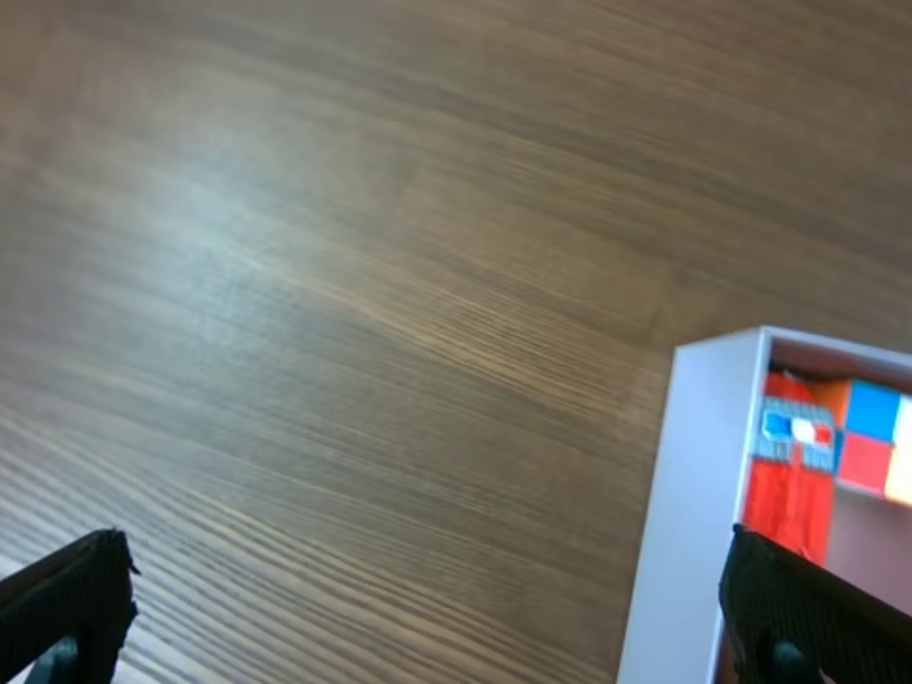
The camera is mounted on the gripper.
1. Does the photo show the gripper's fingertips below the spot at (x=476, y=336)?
yes
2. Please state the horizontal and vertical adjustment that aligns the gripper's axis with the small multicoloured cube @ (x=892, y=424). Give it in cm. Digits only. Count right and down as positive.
22.5, 9.4
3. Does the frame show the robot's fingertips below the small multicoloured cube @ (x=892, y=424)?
yes
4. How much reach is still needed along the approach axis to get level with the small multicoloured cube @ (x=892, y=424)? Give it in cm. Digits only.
17.9
